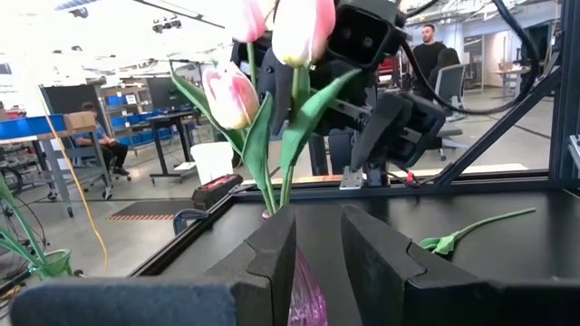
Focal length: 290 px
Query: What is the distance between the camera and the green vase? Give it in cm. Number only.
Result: 30.2
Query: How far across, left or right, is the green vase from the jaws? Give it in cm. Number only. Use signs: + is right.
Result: -25.6
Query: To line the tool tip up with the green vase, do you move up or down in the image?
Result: down
